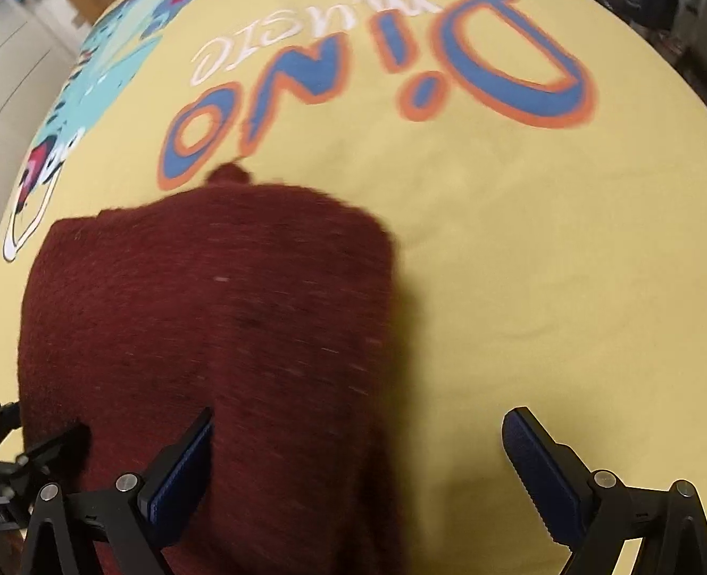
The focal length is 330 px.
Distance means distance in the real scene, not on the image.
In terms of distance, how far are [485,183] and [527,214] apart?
1.03 inches

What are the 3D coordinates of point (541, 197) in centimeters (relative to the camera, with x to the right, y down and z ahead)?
(9.4, -4.8, 14.3)

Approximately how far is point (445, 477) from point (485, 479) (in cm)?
1.8

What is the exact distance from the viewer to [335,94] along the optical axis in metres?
0.194

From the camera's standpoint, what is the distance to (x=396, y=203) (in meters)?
0.159

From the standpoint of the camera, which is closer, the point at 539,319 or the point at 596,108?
the point at 539,319

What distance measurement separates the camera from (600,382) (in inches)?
4.46

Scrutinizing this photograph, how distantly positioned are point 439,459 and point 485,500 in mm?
30

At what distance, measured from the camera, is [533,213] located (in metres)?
0.142

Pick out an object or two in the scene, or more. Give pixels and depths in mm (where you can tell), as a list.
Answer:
- yellow cloth [562, 280]: 130 mm
- garment [207, 334]

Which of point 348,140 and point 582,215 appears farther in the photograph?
point 348,140

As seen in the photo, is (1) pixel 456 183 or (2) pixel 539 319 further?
(1) pixel 456 183

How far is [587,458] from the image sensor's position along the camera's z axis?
0.105 m

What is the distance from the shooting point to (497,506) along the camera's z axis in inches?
4.30

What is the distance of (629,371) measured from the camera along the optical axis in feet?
0.361

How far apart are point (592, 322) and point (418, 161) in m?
0.119

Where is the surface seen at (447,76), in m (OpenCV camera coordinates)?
(0.060, -0.142, 0.180)

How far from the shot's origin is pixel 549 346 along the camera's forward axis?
12.4cm
